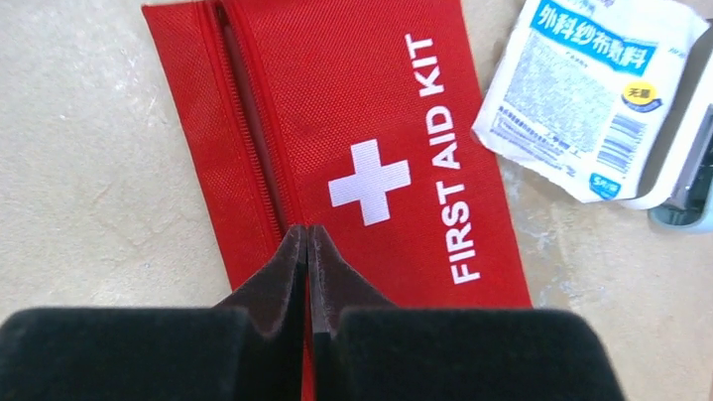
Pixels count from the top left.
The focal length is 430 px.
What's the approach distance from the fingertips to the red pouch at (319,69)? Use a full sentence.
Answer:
The along-axis distance from the fingertips to the red pouch at (319,69) works out to 6 cm.
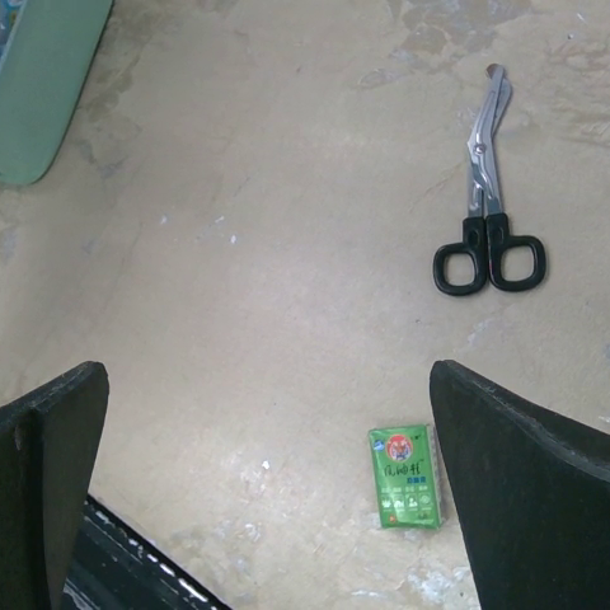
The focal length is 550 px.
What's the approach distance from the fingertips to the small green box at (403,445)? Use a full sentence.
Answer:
The along-axis distance from the fingertips to the small green box at (403,445) works out to 6 cm.
